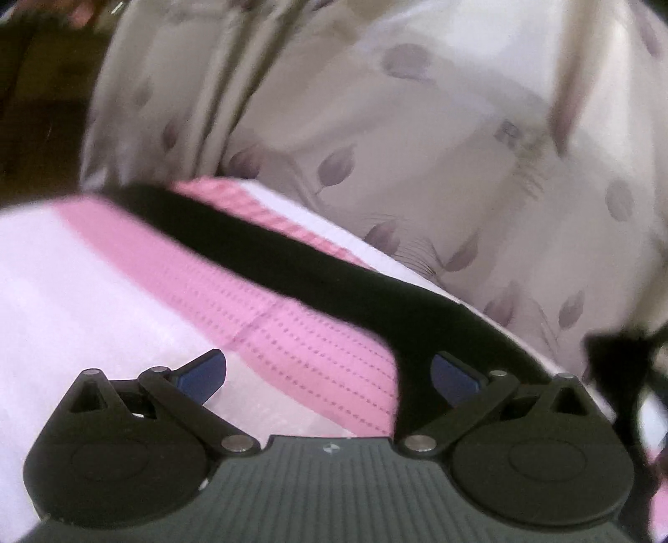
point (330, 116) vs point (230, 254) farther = point (330, 116)
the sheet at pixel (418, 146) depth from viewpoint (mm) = 468
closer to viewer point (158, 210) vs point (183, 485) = point (183, 485)
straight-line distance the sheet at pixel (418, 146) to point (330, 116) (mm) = 156
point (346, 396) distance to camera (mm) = 201
